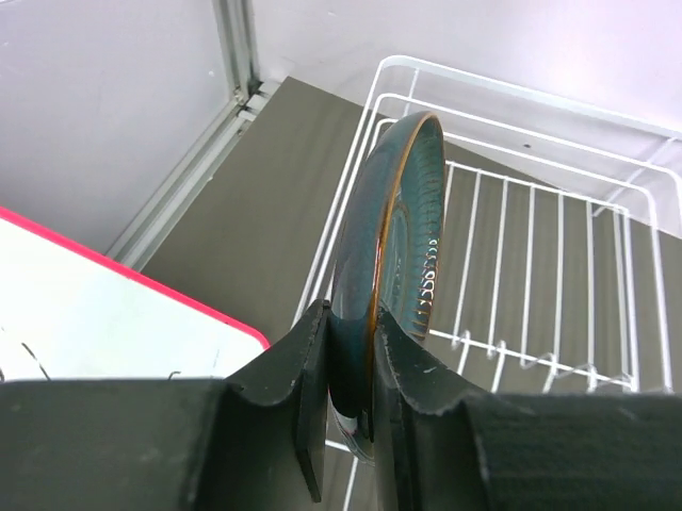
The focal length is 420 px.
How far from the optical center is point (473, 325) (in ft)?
1.275

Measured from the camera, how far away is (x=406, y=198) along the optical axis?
0.620 ft

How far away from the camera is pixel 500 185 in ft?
1.514

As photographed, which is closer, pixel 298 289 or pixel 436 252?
pixel 436 252

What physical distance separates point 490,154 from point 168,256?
1.172ft

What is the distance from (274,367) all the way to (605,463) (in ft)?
0.217

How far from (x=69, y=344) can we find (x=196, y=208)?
0.654 ft

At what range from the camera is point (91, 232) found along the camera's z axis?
1.294 ft

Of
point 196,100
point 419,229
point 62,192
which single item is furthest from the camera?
point 196,100

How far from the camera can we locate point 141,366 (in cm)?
26.6

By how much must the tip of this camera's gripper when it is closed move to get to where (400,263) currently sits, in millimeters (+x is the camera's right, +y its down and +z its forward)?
(24, -16, 49)

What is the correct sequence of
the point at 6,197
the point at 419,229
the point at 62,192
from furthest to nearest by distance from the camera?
the point at 62,192 > the point at 6,197 > the point at 419,229

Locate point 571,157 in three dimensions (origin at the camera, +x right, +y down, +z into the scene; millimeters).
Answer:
(235, -103, 430)

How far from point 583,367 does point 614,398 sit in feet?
1.353

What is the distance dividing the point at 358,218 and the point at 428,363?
0.143 feet

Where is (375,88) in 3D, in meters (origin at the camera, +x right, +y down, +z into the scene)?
(0.033, -0.187, 0.464)

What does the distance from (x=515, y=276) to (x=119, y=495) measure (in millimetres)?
428

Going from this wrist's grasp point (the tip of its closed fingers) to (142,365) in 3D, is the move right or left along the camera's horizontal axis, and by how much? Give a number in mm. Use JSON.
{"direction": "left", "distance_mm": 133}

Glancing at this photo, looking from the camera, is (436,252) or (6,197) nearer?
(436,252)

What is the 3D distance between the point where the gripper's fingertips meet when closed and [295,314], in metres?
0.229

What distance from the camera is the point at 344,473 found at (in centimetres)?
32.4

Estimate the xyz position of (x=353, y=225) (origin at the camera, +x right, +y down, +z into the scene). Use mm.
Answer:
(2, -8, 113)

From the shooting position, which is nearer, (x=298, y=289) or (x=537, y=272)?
(x=298, y=289)

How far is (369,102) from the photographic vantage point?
17.61 inches

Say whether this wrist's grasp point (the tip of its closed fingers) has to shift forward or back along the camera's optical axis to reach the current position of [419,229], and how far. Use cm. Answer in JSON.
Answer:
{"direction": "forward", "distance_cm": 6.4}

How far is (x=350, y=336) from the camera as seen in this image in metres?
0.109

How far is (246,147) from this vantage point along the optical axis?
1.478ft
